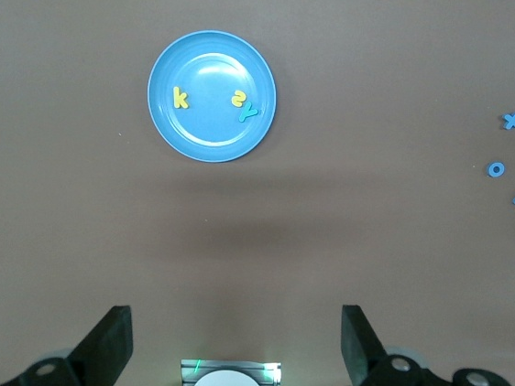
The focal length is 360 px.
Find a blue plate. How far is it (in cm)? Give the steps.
Pixel: (212, 88)
Endpoints: (211, 31), (211, 161)
Span in pixels = 161 − 31 = 130 px
Real span ≈ 19.7 cm
Depth = focal length × real span ÷ span in pixels = 360 × 19.7 ÷ 130 = 54.6 cm
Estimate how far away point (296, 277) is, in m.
0.637
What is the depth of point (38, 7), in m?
0.540
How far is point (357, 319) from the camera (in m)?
0.132
